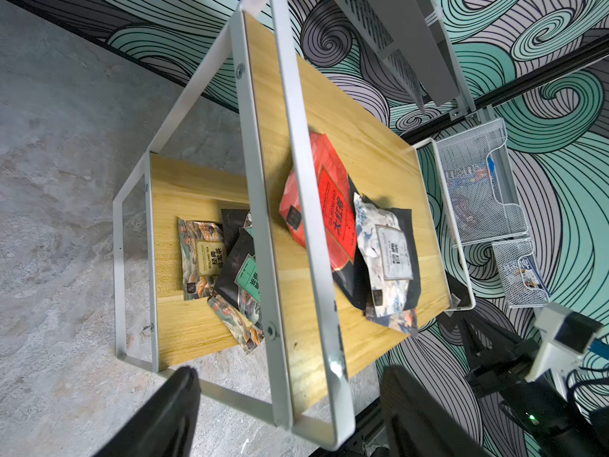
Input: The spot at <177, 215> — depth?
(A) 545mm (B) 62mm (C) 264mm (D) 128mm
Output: (C) 264mm
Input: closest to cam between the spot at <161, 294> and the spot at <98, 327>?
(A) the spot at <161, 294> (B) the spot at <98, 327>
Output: (A) the spot at <161, 294>
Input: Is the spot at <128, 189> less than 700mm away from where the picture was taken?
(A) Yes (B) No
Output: (A) Yes
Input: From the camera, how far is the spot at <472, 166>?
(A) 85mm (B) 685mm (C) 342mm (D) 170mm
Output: (B) 685mm
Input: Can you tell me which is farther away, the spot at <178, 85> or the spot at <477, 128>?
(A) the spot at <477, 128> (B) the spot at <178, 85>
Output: (A) the spot at <477, 128>
